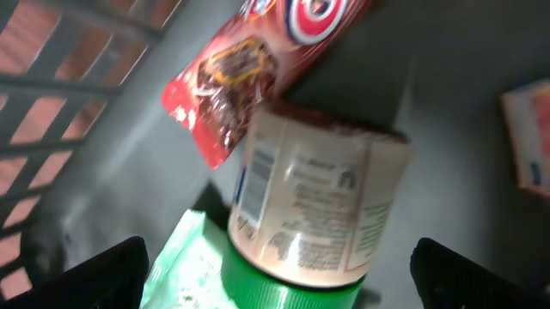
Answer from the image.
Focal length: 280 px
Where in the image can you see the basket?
(51, 86)
